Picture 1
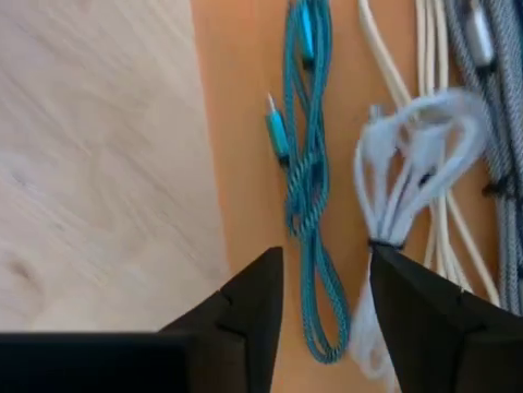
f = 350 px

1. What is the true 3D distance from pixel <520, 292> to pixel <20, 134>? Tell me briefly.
The straight-line distance between pixel <520, 292> and pixel <20, 134> is 0.23 metres.
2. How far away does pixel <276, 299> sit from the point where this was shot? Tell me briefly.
Looking through the camera, pixel <276, 299> is about 0.09 metres away.
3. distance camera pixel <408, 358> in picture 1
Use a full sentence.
In camera coordinates, pixel <408, 358> in picture 1 has a depth of 0.08 metres.
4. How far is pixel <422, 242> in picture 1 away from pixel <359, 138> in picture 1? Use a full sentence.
A straight line from pixel <422, 242> in picture 1 to pixel <359, 138> in picture 1 would be 0.05 metres long.
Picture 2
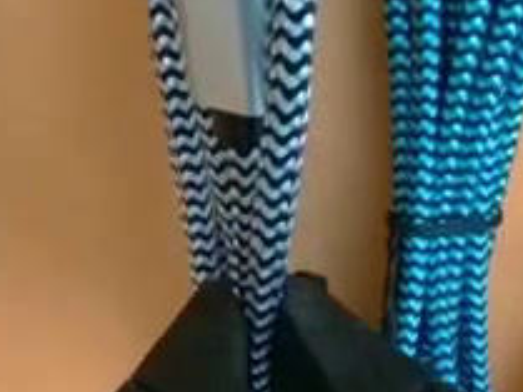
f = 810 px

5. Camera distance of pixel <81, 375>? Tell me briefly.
The camera depth at pixel <81, 375> is 0.12 metres.
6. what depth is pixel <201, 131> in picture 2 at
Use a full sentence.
The camera sees pixel <201, 131> in picture 2 at a depth of 0.10 metres.
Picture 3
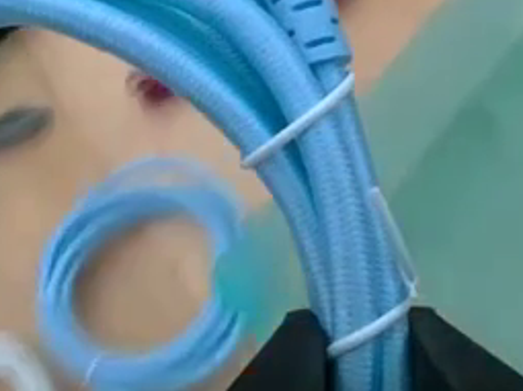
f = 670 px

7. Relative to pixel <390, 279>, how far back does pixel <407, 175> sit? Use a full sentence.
How much farther pixel <407, 175> is than pixel <390, 279> from the camera: 0.27 metres.
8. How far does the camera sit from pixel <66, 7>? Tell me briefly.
In camera coordinates, pixel <66, 7> has a depth of 0.10 metres.
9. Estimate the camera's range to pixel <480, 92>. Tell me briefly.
In camera coordinates, pixel <480, 92> has a depth of 0.37 metres.
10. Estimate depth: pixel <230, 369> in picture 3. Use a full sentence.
The camera is separated from pixel <230, 369> in picture 3 by 0.35 metres.
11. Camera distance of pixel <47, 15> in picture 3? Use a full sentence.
From where the picture was taken, pixel <47, 15> in picture 3 is about 0.10 metres away.
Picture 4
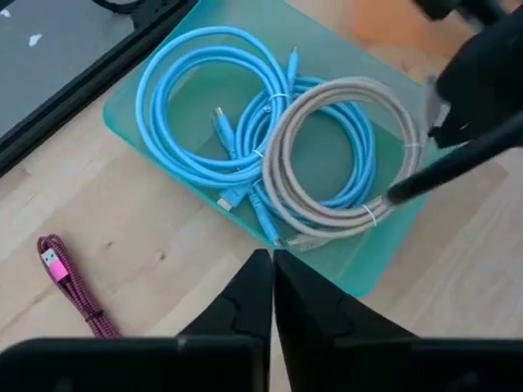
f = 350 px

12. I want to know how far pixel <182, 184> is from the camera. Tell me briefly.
The distance from the camera to pixel <182, 184> is 0.34 metres.
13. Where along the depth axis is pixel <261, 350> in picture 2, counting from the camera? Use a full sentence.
The distance from the camera to pixel <261, 350> in picture 2 is 0.10 metres.
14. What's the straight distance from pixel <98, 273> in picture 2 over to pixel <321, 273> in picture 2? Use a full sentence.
Taking depth into account, pixel <98, 273> in picture 2 and pixel <321, 273> in picture 2 are 0.04 metres apart.
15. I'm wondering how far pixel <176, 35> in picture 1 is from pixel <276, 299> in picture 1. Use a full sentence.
distance from pixel <276, 299> in picture 1 to pixel <176, 35> in picture 1 is roughly 0.13 metres
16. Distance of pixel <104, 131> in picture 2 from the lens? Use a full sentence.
By my estimate, pixel <104, 131> in picture 2 is 0.11 metres from the camera.
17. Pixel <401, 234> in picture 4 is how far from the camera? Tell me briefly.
Pixel <401, 234> in picture 4 is at a depth of 0.34 metres.
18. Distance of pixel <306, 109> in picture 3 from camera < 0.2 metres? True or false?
true
